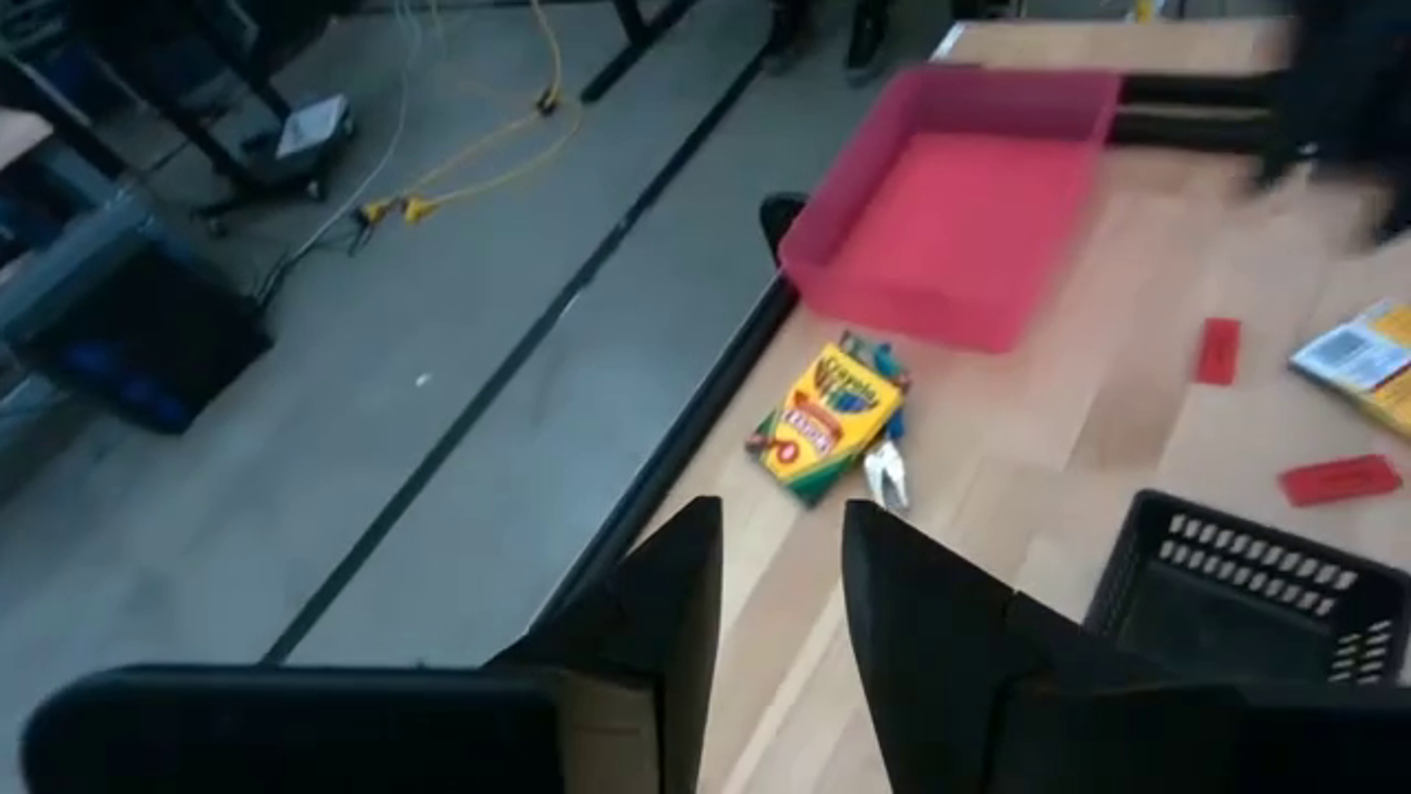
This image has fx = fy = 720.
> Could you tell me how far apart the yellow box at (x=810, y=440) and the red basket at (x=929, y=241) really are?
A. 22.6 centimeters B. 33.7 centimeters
A
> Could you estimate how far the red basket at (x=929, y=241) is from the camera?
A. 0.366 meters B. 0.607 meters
B
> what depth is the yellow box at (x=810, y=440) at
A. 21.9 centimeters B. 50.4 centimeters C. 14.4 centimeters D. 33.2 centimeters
B
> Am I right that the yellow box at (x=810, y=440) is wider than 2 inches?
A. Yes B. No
A
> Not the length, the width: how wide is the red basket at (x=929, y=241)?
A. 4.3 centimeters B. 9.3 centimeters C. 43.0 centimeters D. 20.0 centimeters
D
